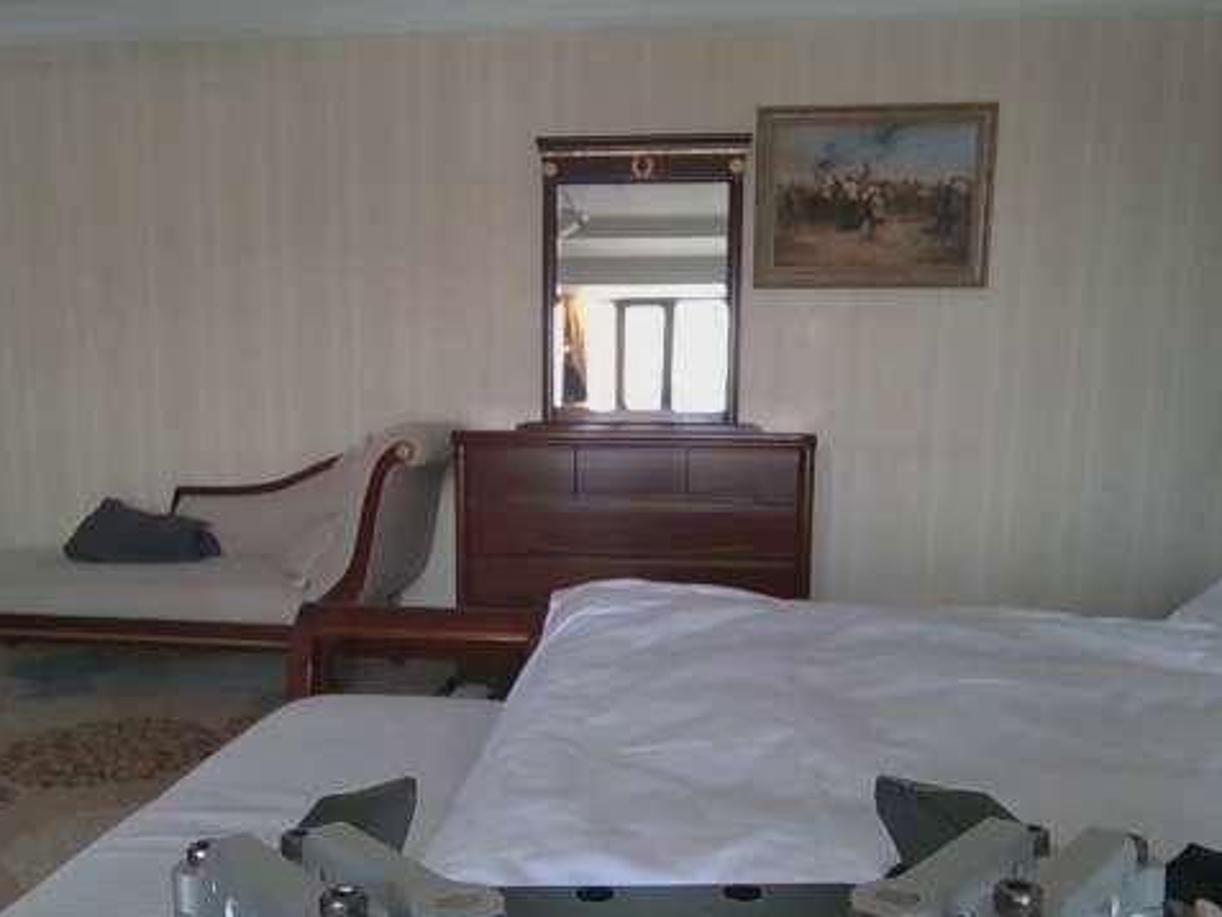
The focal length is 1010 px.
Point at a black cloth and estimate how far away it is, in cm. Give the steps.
Position in the image: (119, 534)
Edges: (78, 530), (208, 530)
Size in the image = 208 − 78 = 130 px
Physical size ≈ 43.4 cm
Distance from the camera = focal length × physical size / size in the image = 1010 × 43.4 / 130 = 337.2 cm
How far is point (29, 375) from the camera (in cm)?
385.8
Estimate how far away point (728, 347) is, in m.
3.55
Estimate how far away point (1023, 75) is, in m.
3.36
